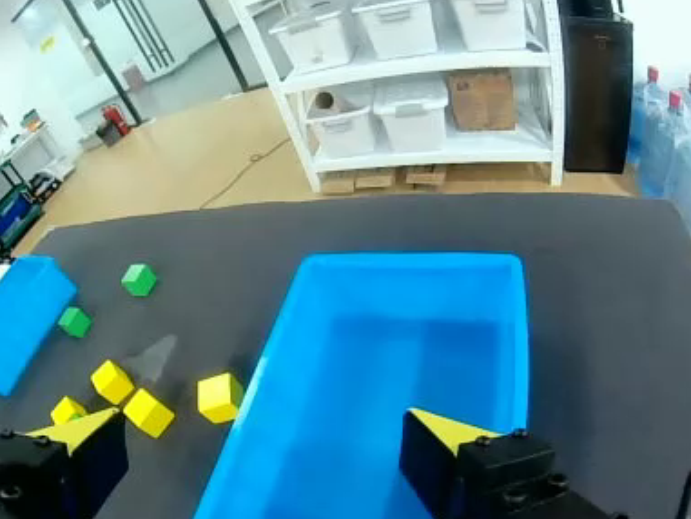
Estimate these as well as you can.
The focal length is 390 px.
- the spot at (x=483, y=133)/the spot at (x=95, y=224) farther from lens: The spot at (x=483, y=133)
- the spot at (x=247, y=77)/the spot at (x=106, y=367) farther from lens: The spot at (x=247, y=77)
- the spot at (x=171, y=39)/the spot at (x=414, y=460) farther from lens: The spot at (x=171, y=39)
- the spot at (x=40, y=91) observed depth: 12.1 ft
